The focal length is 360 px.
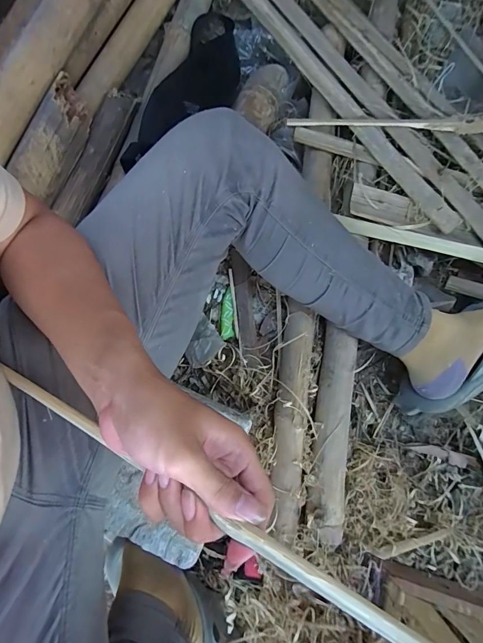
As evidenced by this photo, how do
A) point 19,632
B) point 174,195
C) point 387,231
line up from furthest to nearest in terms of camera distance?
point 387,231
point 174,195
point 19,632

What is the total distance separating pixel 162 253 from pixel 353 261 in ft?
0.81

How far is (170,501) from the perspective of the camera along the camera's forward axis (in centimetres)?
22.5

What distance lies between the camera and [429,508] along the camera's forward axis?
0.55m

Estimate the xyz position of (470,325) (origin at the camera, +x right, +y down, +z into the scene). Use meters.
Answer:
(0.320, 0.005, 0.516)

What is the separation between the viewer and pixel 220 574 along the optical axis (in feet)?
1.64

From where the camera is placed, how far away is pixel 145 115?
0.49 metres

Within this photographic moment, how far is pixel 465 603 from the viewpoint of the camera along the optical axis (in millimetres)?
481

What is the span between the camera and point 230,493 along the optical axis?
0.21 meters

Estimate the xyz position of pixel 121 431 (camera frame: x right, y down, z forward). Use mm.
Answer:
(-74, 67, 217)

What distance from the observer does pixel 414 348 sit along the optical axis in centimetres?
51.5

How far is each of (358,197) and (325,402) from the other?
12.58 inches

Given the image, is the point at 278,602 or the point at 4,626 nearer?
the point at 4,626

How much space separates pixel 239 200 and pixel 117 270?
0.15 m

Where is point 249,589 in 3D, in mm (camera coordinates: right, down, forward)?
(10, 360, 488)

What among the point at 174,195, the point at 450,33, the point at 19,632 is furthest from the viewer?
the point at 450,33

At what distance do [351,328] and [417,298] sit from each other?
0.309ft

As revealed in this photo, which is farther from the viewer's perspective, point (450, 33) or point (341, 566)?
point (450, 33)

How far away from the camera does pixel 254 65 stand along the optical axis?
25.09 inches

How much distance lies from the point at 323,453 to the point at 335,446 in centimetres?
1.9

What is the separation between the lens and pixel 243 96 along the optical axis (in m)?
0.58

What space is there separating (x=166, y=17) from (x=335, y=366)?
0.69 metres
